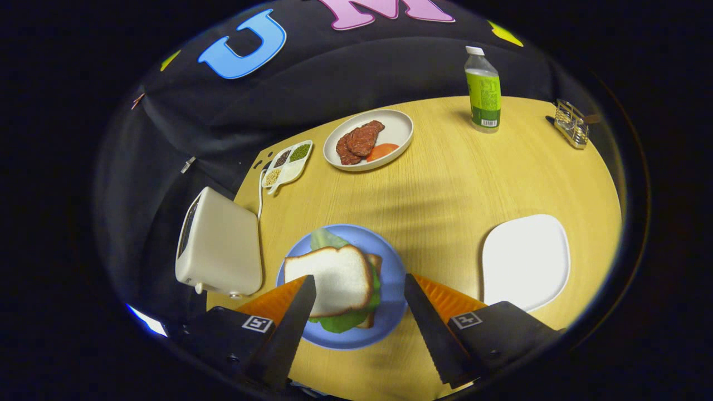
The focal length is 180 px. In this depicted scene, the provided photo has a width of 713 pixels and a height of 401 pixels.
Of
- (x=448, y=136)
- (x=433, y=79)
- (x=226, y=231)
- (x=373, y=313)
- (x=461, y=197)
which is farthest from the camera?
(x=433, y=79)

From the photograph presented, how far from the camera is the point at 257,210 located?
435 mm

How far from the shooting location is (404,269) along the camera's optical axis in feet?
0.645

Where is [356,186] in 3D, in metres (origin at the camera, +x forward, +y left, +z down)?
(0.332, 0.009, -0.044)

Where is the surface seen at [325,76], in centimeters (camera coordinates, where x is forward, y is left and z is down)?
(39.4, 10.7, -44.6)

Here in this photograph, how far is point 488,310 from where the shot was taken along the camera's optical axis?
0.065 meters

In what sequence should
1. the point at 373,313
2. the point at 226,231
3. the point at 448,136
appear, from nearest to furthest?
the point at 373,313 → the point at 226,231 → the point at 448,136

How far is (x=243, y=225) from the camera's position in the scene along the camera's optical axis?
329 millimetres

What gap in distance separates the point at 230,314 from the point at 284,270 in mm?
195

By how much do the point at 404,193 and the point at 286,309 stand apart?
24.5 centimetres

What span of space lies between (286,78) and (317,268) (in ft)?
1.976

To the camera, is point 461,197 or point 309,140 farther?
point 309,140

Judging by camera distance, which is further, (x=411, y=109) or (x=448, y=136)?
(x=411, y=109)

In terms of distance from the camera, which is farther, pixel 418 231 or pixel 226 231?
pixel 226 231

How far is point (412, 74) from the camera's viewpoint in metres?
0.373

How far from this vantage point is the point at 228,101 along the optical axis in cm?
42.7

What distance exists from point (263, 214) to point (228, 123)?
1.764 ft

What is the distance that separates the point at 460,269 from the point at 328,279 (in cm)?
16.7

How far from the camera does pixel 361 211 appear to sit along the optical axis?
29.7cm

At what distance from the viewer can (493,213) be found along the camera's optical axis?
206mm

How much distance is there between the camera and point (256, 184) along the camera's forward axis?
52.0cm

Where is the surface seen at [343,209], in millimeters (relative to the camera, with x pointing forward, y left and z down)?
(316, 31, 4)

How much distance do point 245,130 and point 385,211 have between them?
0.708 meters
